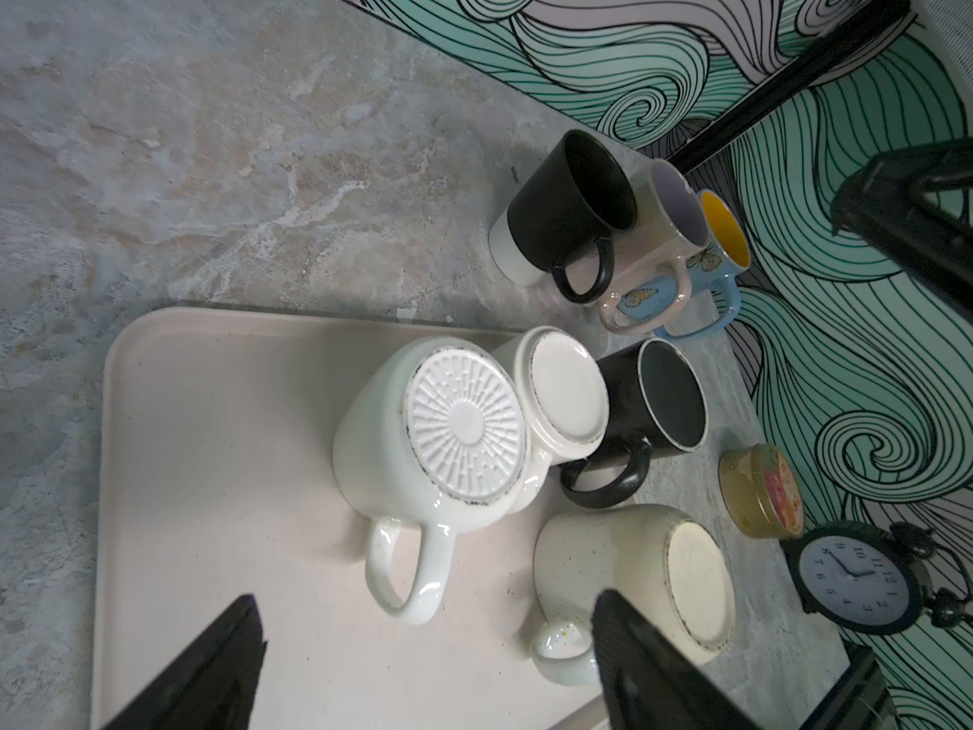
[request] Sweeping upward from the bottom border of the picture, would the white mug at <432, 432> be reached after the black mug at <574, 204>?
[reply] no
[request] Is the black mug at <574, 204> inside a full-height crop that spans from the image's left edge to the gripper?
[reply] no
